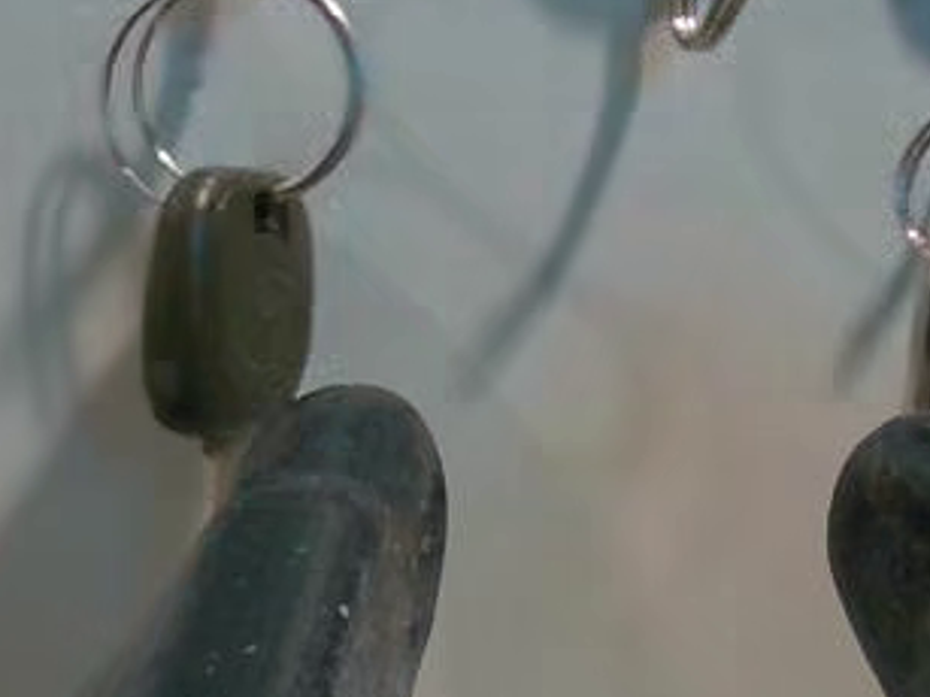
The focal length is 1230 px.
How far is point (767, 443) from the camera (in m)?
0.189
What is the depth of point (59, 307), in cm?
15.2
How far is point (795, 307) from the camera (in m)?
0.186
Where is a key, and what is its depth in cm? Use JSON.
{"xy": [228, 286], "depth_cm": 14.0}
